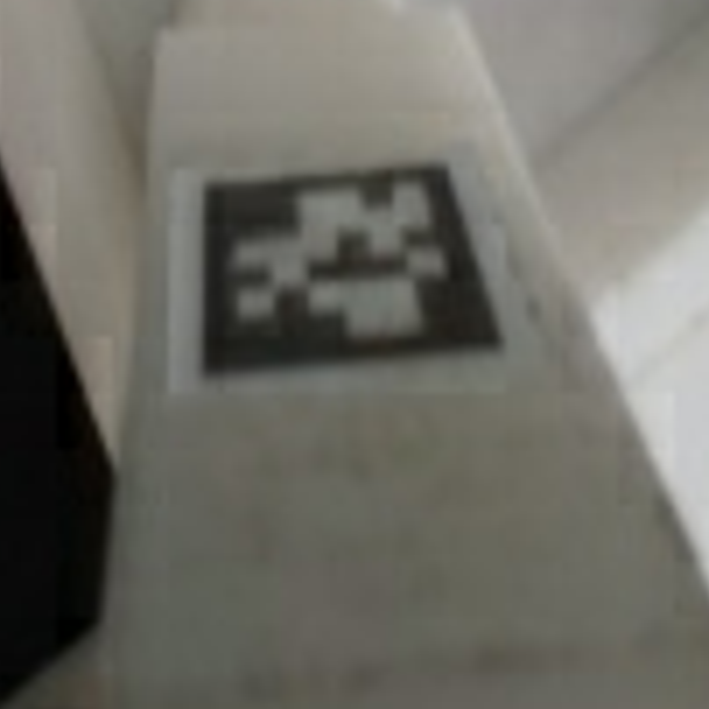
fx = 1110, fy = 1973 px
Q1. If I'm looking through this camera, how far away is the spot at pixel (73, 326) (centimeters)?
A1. 11.3

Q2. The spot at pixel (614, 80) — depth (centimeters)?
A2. 14.5

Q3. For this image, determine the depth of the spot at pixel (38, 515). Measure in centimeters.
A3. 15.2

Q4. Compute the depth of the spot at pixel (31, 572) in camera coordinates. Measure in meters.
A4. 0.154

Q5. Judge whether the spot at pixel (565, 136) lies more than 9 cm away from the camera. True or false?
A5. True.

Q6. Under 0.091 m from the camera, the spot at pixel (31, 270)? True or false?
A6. False.

